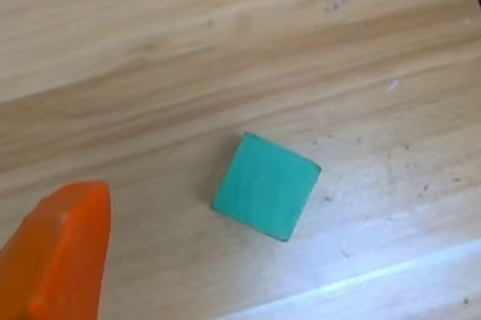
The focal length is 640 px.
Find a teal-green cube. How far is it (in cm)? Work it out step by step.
Position in the image: (269, 182)
Edge pixels: (249, 224), (285, 147)
Span in the image = sqrt((285 - 249)**2 + (224 - 147)**2) = 85 px
Actual span ~ 4.0 cm
Depth = focal length * actual span / span in the image = 640 * 4.0 / 85 = 30.1 cm
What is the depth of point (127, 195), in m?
0.338
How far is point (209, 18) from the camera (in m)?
0.346
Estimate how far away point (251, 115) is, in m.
0.345
